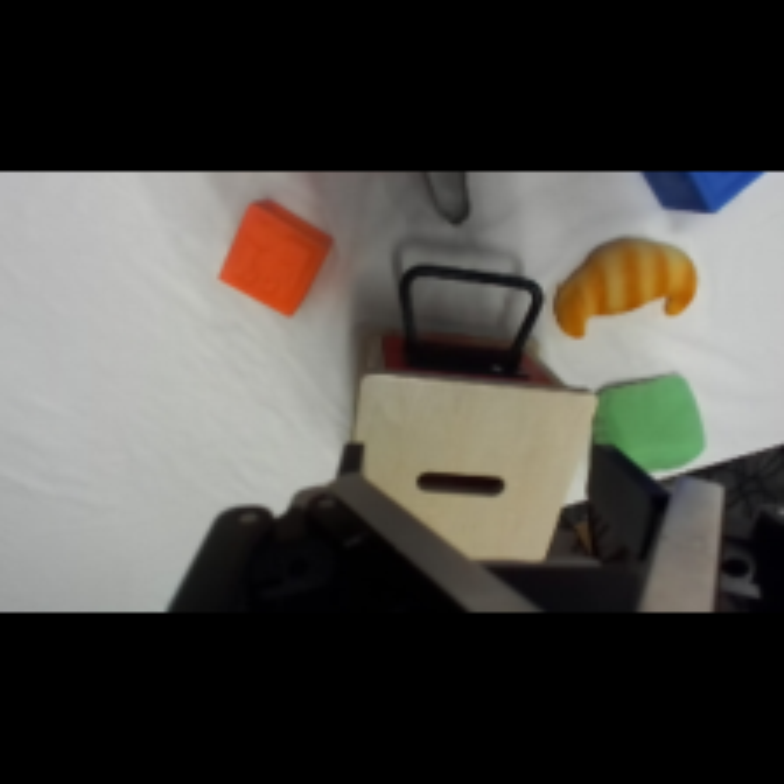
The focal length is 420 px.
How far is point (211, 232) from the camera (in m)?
0.324
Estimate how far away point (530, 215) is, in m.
0.328
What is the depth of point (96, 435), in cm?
39.4
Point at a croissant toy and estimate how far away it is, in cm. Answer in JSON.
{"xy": [621, 274], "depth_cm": 32.7}
